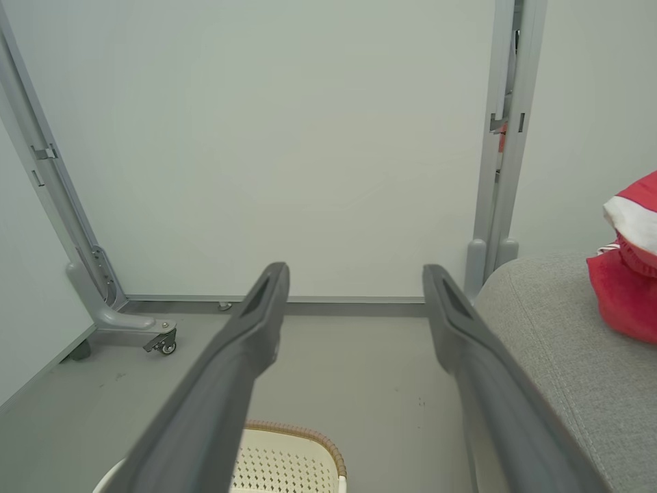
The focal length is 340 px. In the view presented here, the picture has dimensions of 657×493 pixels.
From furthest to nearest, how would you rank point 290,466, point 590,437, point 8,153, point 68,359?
point 68,359, point 8,153, point 290,466, point 590,437

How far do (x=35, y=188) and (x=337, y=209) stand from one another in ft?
2.091

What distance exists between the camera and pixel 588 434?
24.1 centimetres

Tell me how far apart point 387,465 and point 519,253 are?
51.2cm

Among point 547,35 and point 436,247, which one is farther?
point 436,247

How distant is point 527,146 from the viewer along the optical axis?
62.5cm

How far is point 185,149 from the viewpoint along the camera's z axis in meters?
0.741

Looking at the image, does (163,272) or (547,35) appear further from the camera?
(163,272)

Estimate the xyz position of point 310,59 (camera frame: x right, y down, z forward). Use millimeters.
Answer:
(-33, -348, 621)

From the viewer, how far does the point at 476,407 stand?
0.066 metres

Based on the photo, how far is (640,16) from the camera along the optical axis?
1.641 ft

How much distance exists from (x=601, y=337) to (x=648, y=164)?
52.8cm

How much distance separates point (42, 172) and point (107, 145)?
0.147m

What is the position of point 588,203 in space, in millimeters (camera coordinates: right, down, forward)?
(534, -88, 653)

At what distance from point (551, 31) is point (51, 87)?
99.7cm

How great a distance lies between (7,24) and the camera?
668 mm

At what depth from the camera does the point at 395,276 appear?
80.4cm

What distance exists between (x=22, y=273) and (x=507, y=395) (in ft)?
2.960

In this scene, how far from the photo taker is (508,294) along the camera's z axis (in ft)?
1.374

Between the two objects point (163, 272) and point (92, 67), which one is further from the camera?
point (163, 272)

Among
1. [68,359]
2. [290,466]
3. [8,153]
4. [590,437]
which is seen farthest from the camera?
[68,359]

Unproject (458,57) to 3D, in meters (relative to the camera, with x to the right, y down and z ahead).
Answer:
(0.232, -0.337, 0.580)

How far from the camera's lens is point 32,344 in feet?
2.302
